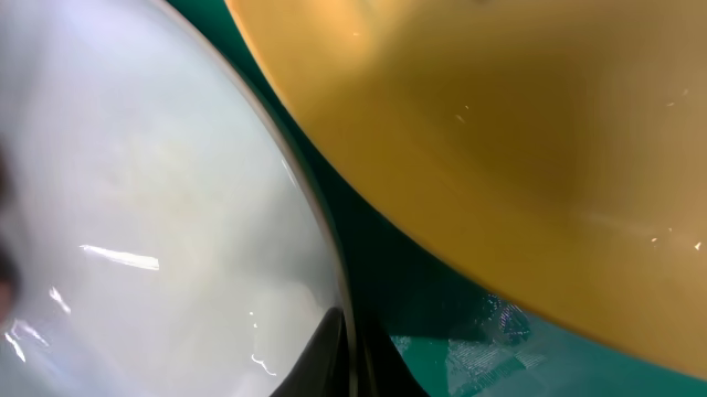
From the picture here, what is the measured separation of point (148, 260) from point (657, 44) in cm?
13.7

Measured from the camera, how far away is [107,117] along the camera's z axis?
0.103 metres

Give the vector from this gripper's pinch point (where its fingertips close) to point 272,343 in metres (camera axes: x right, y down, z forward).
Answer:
(-0.023, 0.008, 0.011)

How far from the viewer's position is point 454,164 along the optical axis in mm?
77

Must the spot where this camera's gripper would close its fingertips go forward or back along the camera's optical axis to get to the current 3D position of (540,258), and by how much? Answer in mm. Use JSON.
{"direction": "back", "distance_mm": 23}

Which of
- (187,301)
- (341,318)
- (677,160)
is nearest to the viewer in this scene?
(677,160)

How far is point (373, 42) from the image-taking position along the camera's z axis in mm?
73

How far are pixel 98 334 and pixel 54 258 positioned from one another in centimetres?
3.2

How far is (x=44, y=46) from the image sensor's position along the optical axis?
0.101 metres

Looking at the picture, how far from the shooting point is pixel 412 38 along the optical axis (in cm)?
7.1

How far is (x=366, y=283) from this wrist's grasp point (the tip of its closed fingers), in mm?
12

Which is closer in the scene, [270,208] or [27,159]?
[270,208]

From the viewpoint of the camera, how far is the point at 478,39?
68mm

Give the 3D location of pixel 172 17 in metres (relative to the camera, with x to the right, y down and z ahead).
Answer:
(-0.043, -0.044, 0.087)

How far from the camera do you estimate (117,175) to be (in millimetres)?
108

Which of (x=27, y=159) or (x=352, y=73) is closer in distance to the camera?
(x=352, y=73)

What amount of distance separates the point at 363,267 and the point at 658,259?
0.062m

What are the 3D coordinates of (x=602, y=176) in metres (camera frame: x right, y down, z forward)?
(0.050, -0.004, 0.070)

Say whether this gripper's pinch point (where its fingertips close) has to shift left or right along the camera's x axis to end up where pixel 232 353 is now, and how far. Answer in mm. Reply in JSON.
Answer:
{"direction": "left", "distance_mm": 37}

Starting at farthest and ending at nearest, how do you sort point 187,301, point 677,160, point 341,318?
point 187,301 → point 341,318 → point 677,160

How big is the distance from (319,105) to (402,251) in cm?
4.1

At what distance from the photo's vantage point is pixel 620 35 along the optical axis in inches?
2.47

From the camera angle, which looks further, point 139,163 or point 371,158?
point 139,163

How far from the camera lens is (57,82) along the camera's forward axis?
0.340 feet

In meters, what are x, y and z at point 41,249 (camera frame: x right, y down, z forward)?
(-0.110, 0.019, 0.127)

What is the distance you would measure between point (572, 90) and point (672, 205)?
0.095ft

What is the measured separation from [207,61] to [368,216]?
2.19 inches
